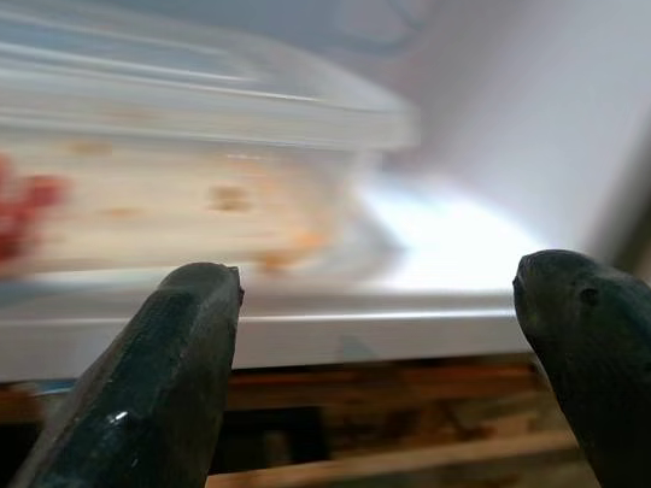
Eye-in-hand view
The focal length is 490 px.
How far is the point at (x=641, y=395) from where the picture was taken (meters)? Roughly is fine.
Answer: 0.06 m
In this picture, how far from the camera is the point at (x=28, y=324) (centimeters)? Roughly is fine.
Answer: 13 cm
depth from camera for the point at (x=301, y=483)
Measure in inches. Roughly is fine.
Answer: 6 in
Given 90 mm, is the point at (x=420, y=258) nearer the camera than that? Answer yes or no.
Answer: No
